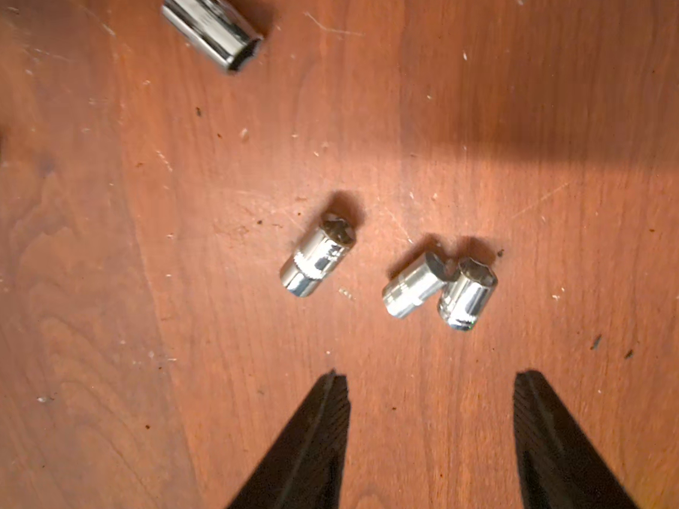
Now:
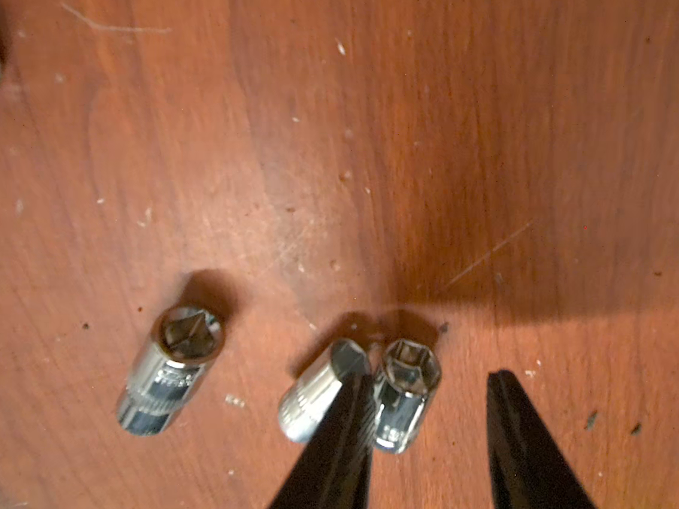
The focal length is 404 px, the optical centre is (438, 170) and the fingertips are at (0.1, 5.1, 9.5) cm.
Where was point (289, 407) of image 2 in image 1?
[391, 292]
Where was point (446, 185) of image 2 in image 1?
[516, 151]
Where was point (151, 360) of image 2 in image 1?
[317, 236]
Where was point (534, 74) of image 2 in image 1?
[581, 84]
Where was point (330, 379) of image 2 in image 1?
[425, 272]
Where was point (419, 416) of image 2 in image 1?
[481, 304]
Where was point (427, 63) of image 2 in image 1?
[516, 71]
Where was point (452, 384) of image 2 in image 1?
[499, 298]
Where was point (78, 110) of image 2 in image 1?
[297, 76]
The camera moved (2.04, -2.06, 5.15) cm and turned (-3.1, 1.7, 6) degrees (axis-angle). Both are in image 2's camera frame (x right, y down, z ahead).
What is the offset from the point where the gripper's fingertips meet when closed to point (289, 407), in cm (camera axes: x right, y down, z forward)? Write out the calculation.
Match in image 1: (391, 292)
Lens distortion: small
Corrected for the turn = (391, 292) rotated by (3.1, -1.7, -6) degrees = (391, 274)
Parallax in y = 274 − 407 = -133 px
Pixels from centre = 274 − 170 = 104 px
Depth = (focal length × move down − pixels from centre × move ahead) / parallax = (404 × (-2.06) − 104 × 5.15) / (-133) = (-832.24 − 535.6) / (-133) = -1367.84 / (-133) = 10.3 cm
Right of the camera ≈ -3.8 cm
Down from the camera ≈ 5.6 cm
Offset = (right, down, depth) − fingertips = (-3.8, 5.6, 10.3) − (0.1, 5.1, 9.5) = (-3.9, 0.5, 0.8) cm
If I closed now, would that point be between the fingertips? maybe
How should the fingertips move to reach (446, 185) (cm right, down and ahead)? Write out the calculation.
Match in image 1: (516, 151)
Lens distortion: small
Corrected for the turn = (516, 151) rotated by (3.1, -1.7, -6) degrees = (500, 122)
Parallax in y = 122 − 185 = -63 px
Pixels from centre = 122 − 170 = -48 px
Depth = (focal length × move down − pixels from centre × move ahead) / parallax = (404 × (-2.06) − (-48) × 5.15) / (-63) = (-832.24 − (-247.2)) / (-63) = -585.04 / (-63) = 9.3 cm
Right of the camera = (x − centre x) × depth / focal length = (446 − 438) × 9.3 / 404 = 0.2 cm
Down from the camera = (y − centre y) × depth / focal length = (185 − 170) × 9.3 / 404 = 0.3 cm
Offset = (right, down, depth) − fingertips = (0.2, 0.3, 9.3) − (0.1, 5.1, 9.5) = (0.1, -4.8, -0.2) cm
If I closed now, would that point be between the fingertips? no
